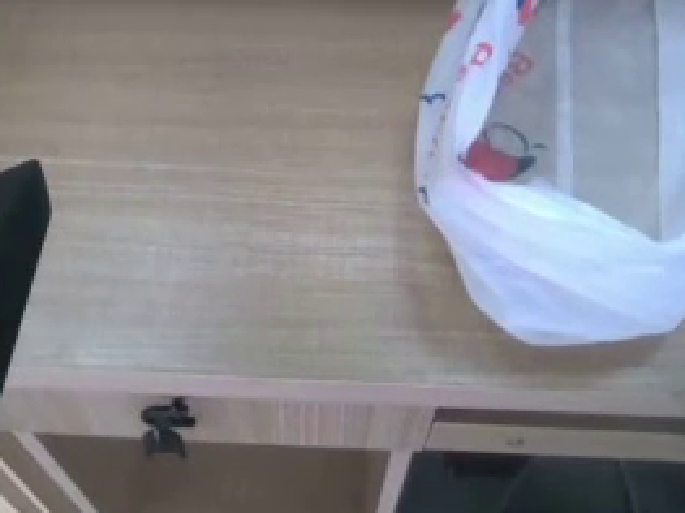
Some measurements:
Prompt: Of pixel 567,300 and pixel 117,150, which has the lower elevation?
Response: pixel 117,150

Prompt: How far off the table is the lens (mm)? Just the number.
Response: 397

